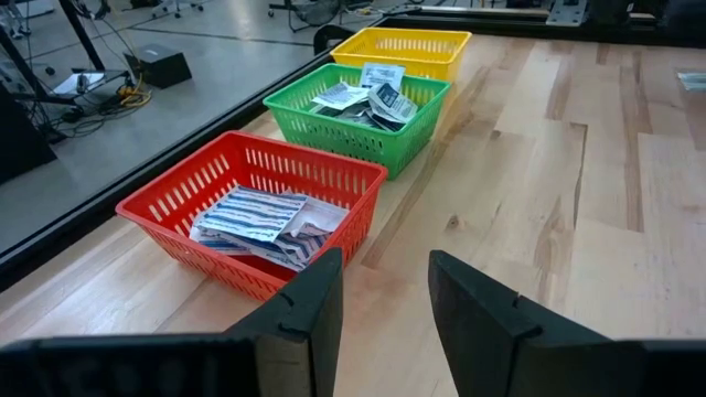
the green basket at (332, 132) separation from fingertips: 232 millimetres
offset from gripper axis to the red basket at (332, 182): left by 29 millimetres, down by 25 millimetres
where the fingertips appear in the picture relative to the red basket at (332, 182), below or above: below
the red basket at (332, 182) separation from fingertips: 173 millimetres
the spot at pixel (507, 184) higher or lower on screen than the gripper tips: higher
